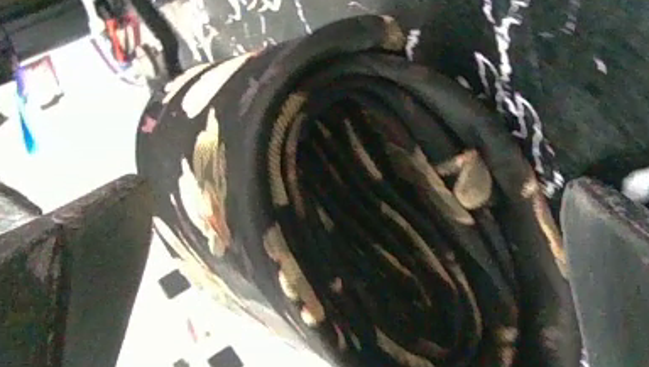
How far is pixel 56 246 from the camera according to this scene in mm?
112

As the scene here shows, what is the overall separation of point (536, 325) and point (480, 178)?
0.036 metres

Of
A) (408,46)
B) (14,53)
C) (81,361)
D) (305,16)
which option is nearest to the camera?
(81,361)

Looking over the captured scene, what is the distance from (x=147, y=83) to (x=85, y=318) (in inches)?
13.59

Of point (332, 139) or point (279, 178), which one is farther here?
point (332, 139)

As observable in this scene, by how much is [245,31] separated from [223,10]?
0.054 ft

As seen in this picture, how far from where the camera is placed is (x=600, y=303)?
0.124m

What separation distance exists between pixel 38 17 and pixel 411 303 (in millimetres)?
323

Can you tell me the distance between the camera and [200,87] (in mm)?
170

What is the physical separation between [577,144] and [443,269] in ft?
0.156

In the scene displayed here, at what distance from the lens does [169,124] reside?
176mm

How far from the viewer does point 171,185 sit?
6.81 inches

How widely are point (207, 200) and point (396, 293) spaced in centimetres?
4.8

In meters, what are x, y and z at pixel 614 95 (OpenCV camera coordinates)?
(0.053, -0.016, 0.128)

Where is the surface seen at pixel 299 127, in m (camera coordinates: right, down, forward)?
(-0.005, -0.011, 0.148)

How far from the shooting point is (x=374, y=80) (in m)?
0.158

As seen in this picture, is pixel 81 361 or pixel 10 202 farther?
pixel 10 202

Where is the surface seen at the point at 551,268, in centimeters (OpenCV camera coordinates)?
(5.2, 1.9, 16.5)

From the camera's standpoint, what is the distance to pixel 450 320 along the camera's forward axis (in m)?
0.175

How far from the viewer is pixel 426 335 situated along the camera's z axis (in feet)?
0.557

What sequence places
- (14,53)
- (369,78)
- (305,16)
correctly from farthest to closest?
(14,53) → (305,16) → (369,78)

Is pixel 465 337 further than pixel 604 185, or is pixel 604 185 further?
pixel 465 337

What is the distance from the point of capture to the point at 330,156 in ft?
0.566
